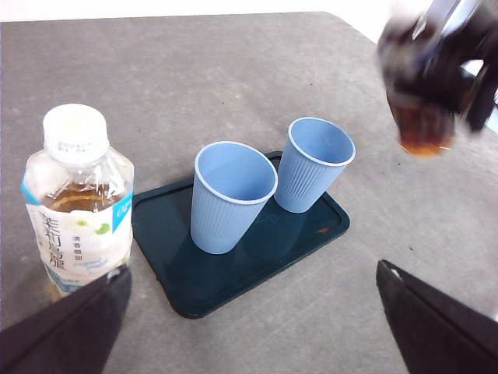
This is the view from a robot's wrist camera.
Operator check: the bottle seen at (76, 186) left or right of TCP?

left

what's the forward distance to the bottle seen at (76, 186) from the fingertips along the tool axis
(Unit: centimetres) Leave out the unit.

8.3

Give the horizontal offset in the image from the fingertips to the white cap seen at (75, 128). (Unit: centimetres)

left by 9.4

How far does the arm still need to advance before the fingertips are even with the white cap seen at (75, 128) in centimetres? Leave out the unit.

7.8

